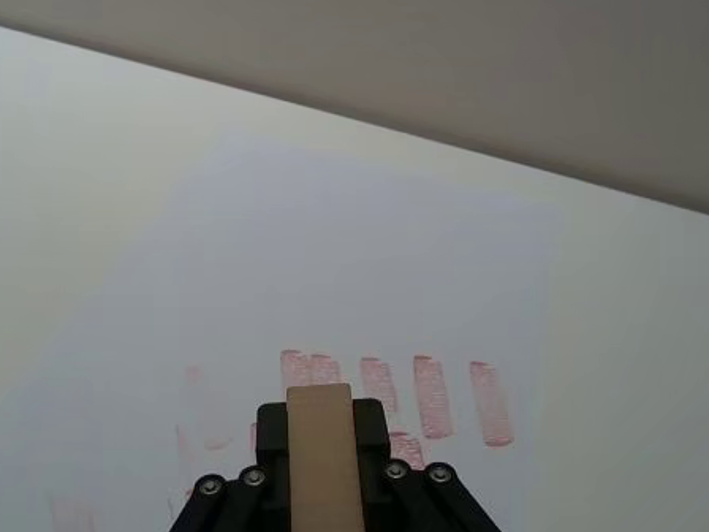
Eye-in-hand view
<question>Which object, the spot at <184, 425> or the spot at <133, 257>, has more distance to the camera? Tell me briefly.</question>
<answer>the spot at <133, 257></answer>
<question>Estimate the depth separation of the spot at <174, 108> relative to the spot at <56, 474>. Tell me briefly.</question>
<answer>Depth difference is 7.0 in.</answer>
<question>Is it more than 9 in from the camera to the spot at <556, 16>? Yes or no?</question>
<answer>yes</answer>
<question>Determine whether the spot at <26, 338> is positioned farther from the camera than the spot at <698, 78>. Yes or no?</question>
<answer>no</answer>
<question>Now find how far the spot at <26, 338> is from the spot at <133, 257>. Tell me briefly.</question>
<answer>roughly 2.6 in</answer>
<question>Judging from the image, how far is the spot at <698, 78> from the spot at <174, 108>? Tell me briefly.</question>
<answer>Around 12.2 in.</answer>
